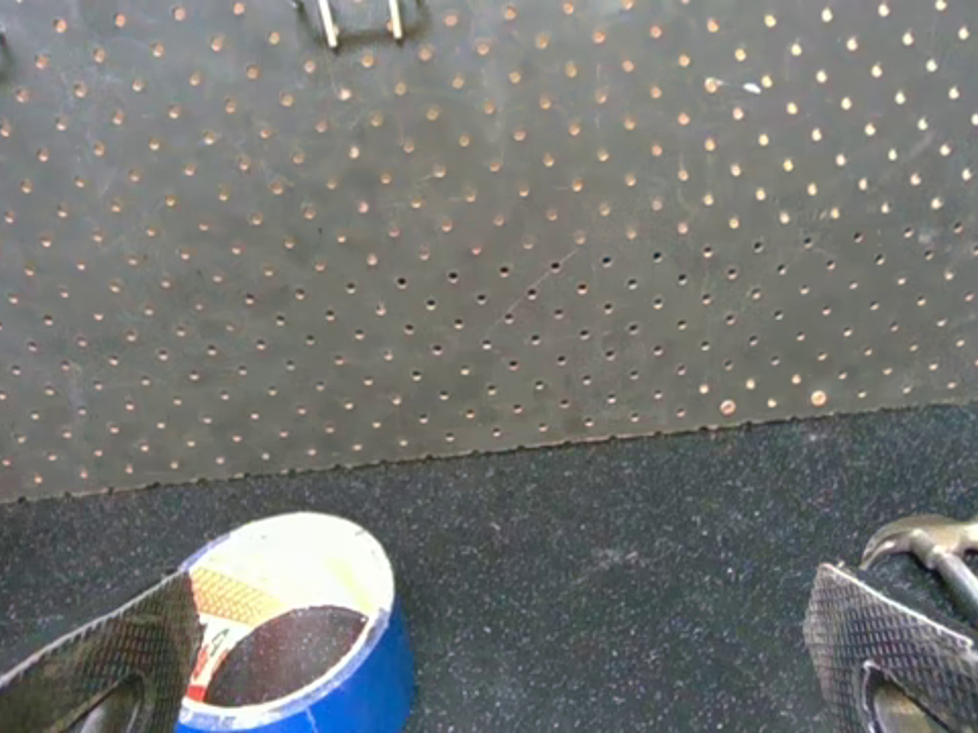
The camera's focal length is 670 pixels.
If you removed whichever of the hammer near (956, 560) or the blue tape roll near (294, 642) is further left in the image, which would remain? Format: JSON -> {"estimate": "the hammer"}
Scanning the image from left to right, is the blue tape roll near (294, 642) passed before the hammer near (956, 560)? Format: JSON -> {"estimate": "yes"}
